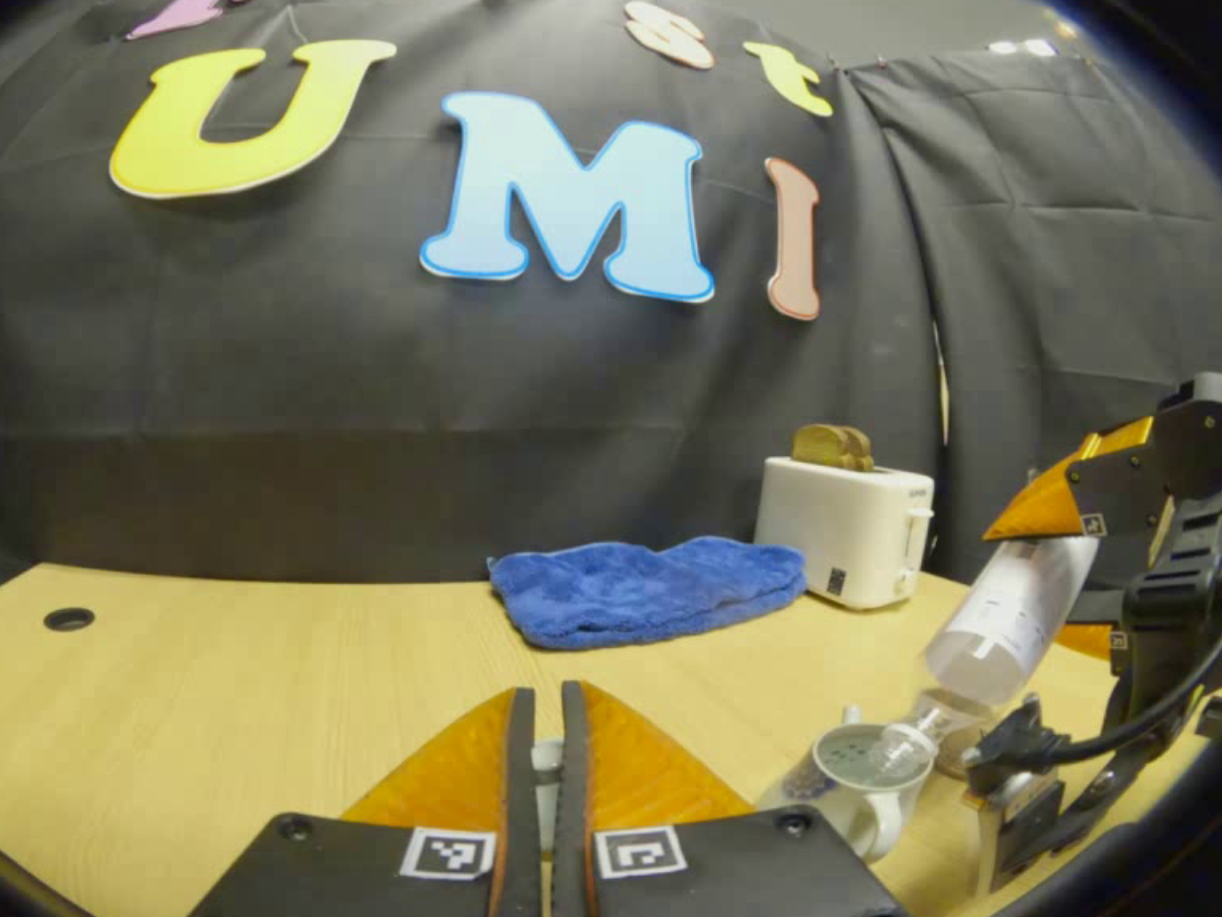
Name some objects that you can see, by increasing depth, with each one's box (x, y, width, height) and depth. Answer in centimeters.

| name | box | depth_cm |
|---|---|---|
| white toaster | [753, 456, 181, 152] | 52.1 |
| blue towel | [488, 536, 318, 114] | 53.8 |
| blue letter M | [421, 91, 292, 211] | 54.6 |
| brown letter I | [765, 157, 56, 163] | 75.5 |

